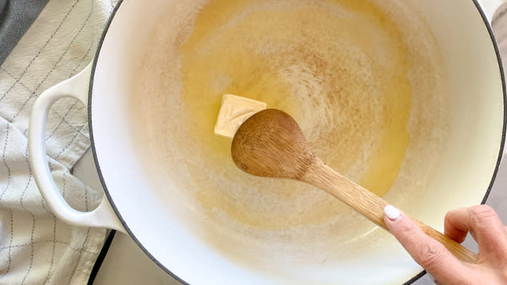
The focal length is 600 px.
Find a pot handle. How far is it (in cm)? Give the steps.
Pixel: (41, 157)
Opposite edges: (49, 88), (77, 224)
Apparent size = √((77 − 49)² + (224 − 88)²) = 139 px
Physical size ≈ 8.6 cm
Distance = focal length × physical size ÷ apparent size = 600 × 8.6 ÷ 139 = 37.1 cm
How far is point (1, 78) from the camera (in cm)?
43.9
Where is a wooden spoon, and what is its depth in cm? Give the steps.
Pixel: (299, 163)
Opposite edges: (240, 128), (476, 262)
Apparent size = √((476 − 240)² + (262 − 128)²) = 271 px
Physical size ≈ 19.6 cm
Distance = focal length × physical size ÷ apparent size = 600 × 19.6 ÷ 271 = 43.4 cm
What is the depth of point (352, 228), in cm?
47.1
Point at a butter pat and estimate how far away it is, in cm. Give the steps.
Pixel: (235, 114)
Opposite edges: (214, 131), (255, 100)
Apparent size = √((255 − 214)² + (131 − 100)²) = 51 px
Physical size ≈ 4.0 cm
Distance = focal length × physical size ÷ apparent size = 600 × 4.0 ÷ 51 = 47.1 cm
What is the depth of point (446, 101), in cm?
46.2
